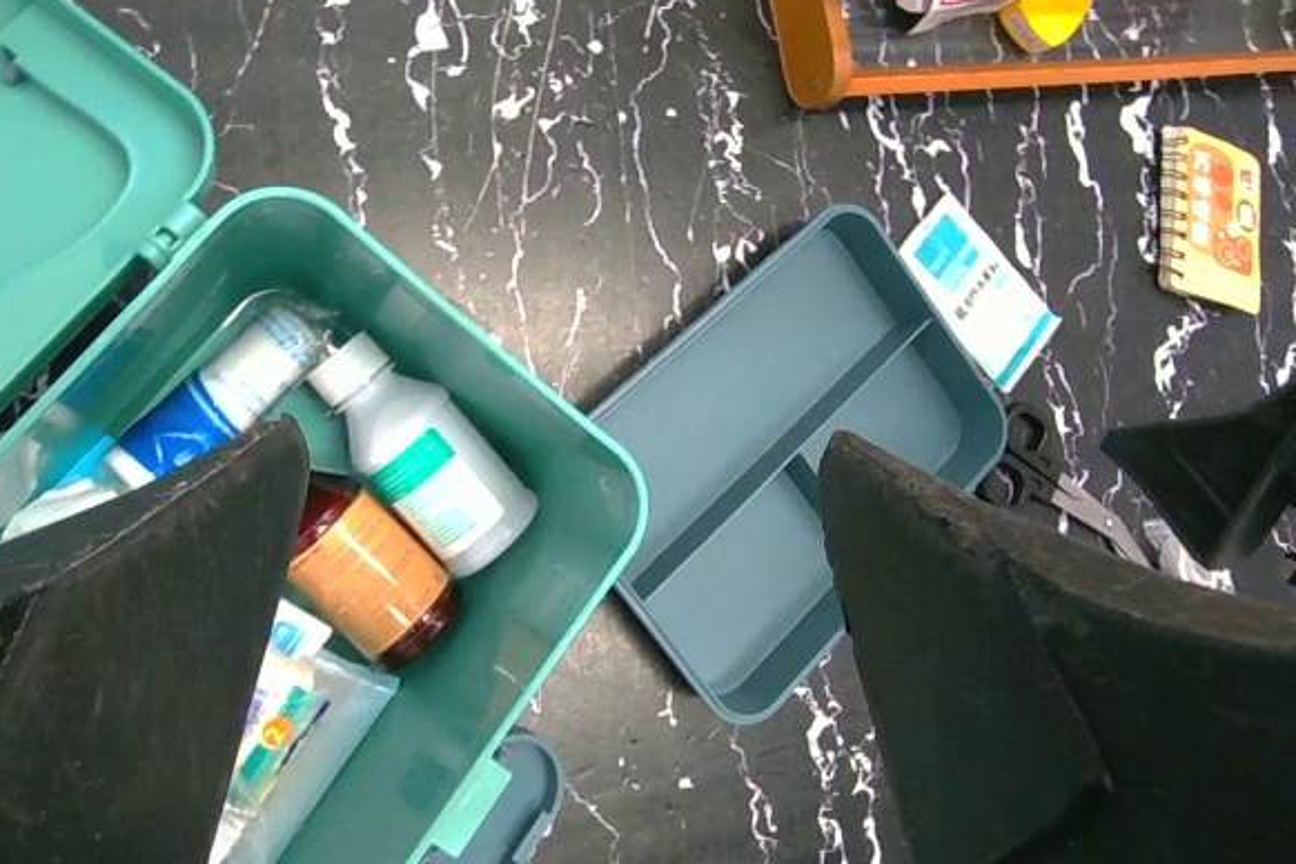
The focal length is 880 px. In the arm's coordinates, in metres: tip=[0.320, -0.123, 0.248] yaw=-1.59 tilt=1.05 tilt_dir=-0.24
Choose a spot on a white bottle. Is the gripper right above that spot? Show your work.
White bottle: pixel (417, 450)
Spot straight below the gripper: (384, 451)
Gap right in the picture ≈ 0.012 m
Gap up in the picture ≈ 0.000 m
Picture right, in the arm's axes = (cos(yaw), sin(yaw)) = (cos(-1.59), sin(-1.59)) = (-0.019, -1.000)
Picture up, in the arm's axes = (-sin(yaw), cos(yaw)) = (1.000, -0.019)
Move = gap right × picture right + gap up × picture up = 0.012 × (-0.019, -1.000) + 0.000 × (1.000, -0.019) = (0.000, -0.012) m
Target = tip + move = (0.320, -0.123) + (0.000, -0.012) = (0.320, -0.135) m
Distance to move = √(0.000² + (-0.012)²) = 0.012 m
Lined up (within 0.02 m)? 0.012 < 0.02, so yes
